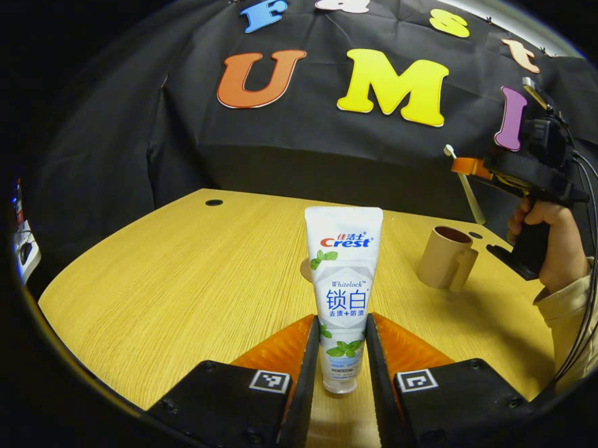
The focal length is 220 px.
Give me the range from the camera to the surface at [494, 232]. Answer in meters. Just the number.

0.563

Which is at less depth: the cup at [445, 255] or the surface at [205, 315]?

surface at [205, 315]

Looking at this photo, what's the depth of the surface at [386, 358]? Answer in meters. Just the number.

0.077

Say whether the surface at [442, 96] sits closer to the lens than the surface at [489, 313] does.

no

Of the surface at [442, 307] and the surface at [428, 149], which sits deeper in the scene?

surface at [428, 149]

